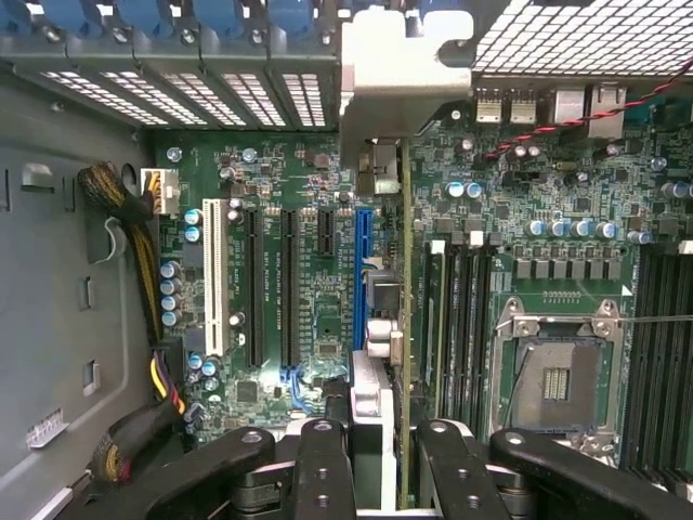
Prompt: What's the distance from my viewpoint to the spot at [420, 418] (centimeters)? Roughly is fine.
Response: 12 cm

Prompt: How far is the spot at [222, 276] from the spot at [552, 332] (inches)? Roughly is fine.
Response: 8 in

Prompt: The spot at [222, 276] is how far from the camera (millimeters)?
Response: 234 mm

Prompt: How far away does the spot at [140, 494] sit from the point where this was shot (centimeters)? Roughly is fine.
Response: 8 cm

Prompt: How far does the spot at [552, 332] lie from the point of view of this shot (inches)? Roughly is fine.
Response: 10 in

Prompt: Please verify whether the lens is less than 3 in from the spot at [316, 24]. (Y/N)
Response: N

